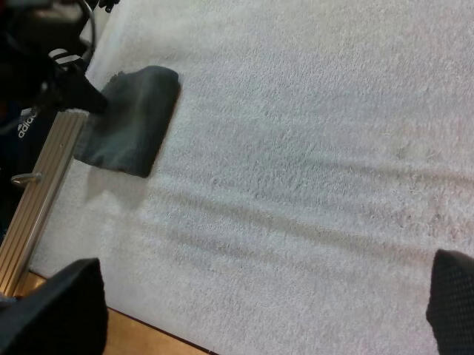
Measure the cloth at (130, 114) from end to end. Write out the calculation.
Real span ~ 14.4 cm
Edges: (108, 169), (150, 67)
Apparent span = sqrt((150 - 108)**2 + (169 - 67)**2) = 110 px
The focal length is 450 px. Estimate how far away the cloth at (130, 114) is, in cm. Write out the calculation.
Depth = focal length * real span / apparent span = 450 * 14.4 / 110 = 58.9 cm
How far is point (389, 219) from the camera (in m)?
0.367
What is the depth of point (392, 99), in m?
0.405
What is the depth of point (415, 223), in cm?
35.3
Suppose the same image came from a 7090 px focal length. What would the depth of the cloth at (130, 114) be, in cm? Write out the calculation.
Depth = focal length * real span / apparent span = 7090 * 14.4 / 110 = 928.1 cm
